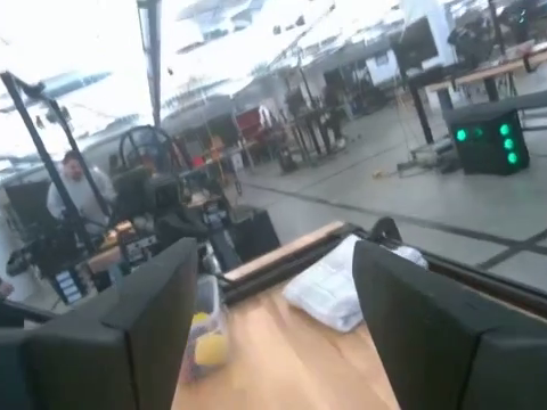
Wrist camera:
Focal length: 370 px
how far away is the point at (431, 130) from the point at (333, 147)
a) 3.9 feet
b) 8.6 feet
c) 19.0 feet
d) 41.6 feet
a)
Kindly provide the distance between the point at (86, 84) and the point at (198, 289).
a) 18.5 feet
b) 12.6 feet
b)
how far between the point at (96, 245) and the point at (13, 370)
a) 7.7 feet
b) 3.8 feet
a)
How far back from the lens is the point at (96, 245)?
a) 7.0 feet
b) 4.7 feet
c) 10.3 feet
a)
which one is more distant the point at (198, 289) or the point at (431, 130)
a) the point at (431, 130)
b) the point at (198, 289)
a)
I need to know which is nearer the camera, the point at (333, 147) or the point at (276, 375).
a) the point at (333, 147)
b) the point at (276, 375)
b)
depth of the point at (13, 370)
0.1 feet
